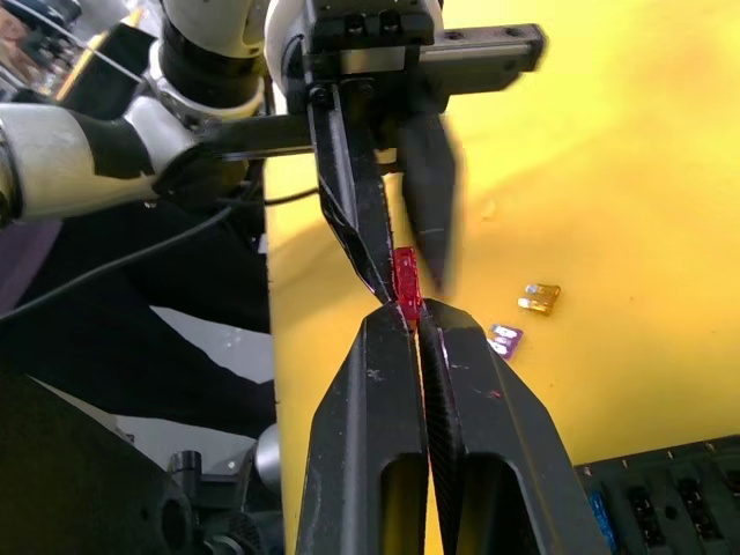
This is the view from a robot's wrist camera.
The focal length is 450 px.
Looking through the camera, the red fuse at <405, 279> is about 9.9 centimetres away.
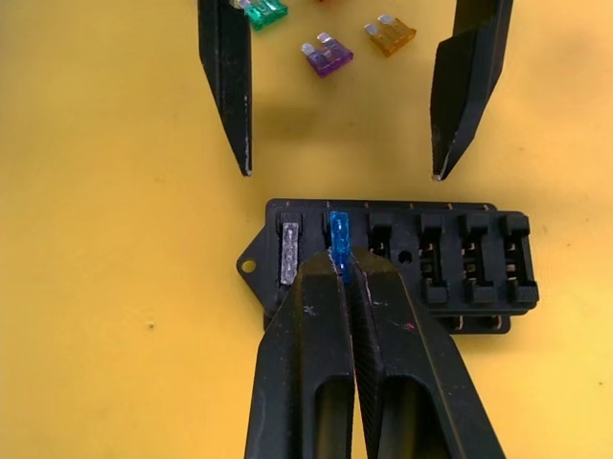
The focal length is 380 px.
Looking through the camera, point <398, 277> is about 7.8 centimetres away.
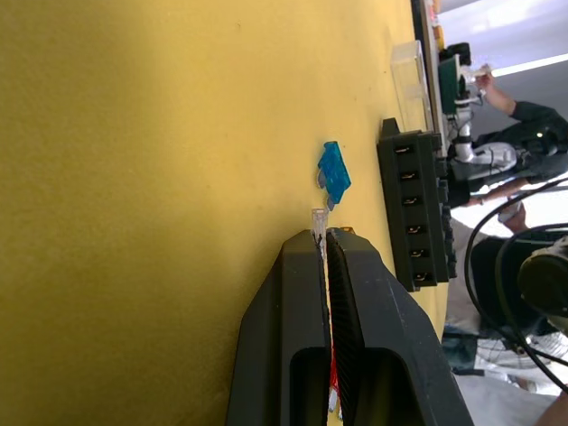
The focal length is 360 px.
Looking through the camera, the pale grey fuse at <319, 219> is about 10.3 centimetres away.
